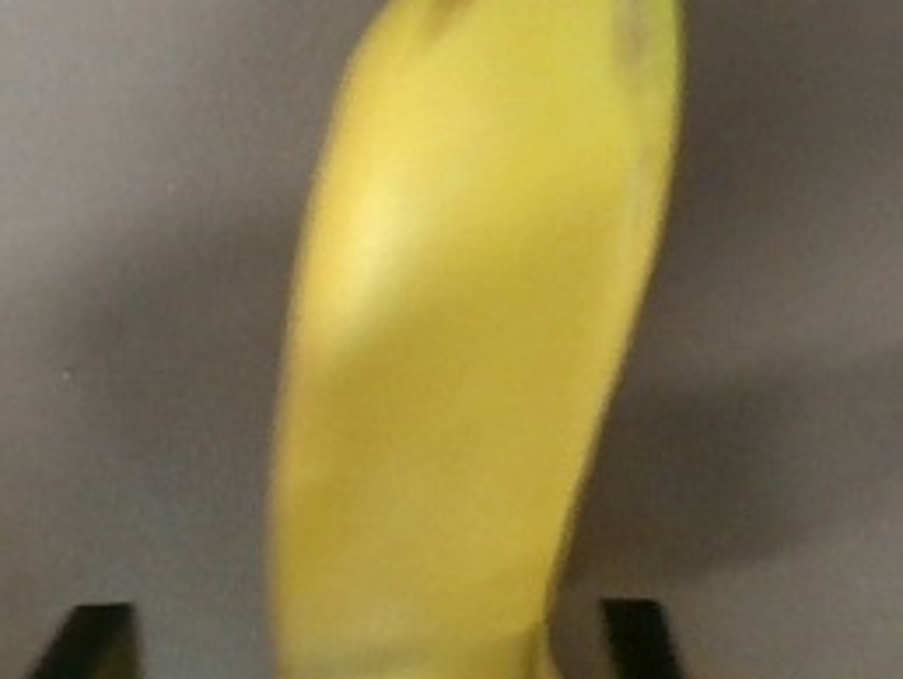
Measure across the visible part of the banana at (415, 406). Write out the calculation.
True size ~ 3.3 cm
Endpoints: (281, 398), (598, 419)
Size in pixels = sqrt((598 - 281)**2 + (419 - 398)**2) = 318 px
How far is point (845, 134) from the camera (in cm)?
15.9
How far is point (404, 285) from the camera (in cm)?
12.8
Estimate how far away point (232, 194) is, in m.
0.162
